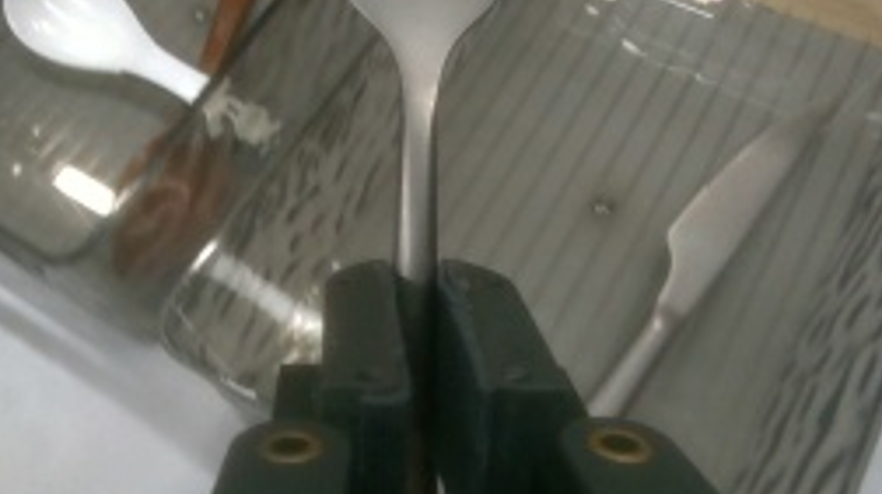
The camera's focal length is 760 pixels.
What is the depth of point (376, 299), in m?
0.088
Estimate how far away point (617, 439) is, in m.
0.071
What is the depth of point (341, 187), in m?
0.248
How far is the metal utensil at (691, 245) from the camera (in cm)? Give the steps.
Real size ≈ 2.2 cm
Edges: (669, 229), (723, 268)
Size in pixels = √((723 - 669)² + (268 - 229)²) = 67 px
Distance = focal length × real size / size in pixels = 760 × 2.2 / 67 = 25.0 cm
